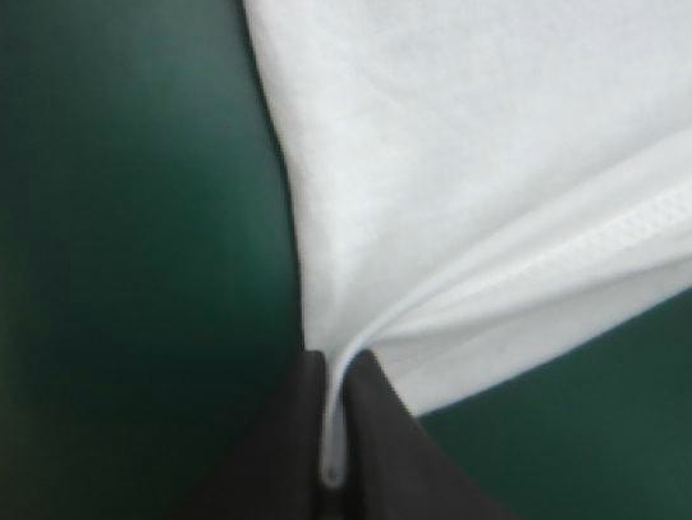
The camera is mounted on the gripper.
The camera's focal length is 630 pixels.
distance the T-shirt at (490,146) and pixel (198,302)
Answer in millimetres. Answer: 73
Could you estimate how far pixel (180,105) is from the camera, in millimetres? Answer: 126
Please tell me the depth of pixel (545,514) as seen from the camera. Answer in millimetres. Answer: 161
Pick the farther one: pixel (117,194) or pixel (622,460). Answer: pixel (622,460)
is the T-shirt at (490,146) further away than 300 millimeters from cam Answer: No
Estimate how far pixel (622,460) lies from pixel (35,328) in the physical scene. Answer in millimetres. Answer: 141
